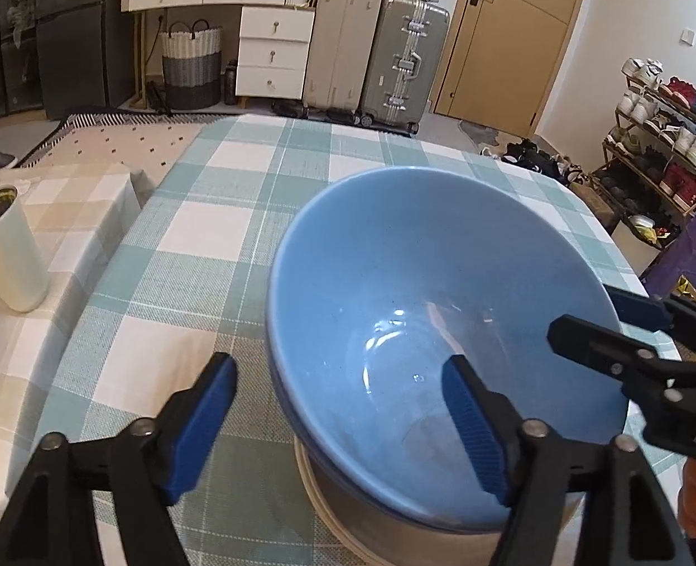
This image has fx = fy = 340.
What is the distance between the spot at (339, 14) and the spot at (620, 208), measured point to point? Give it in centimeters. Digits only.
205.8
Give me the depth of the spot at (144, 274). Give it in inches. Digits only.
11.5
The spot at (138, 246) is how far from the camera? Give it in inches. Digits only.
12.3
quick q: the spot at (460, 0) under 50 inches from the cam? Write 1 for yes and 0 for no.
0
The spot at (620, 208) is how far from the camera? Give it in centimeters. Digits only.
157.5
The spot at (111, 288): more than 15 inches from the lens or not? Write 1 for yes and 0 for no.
0
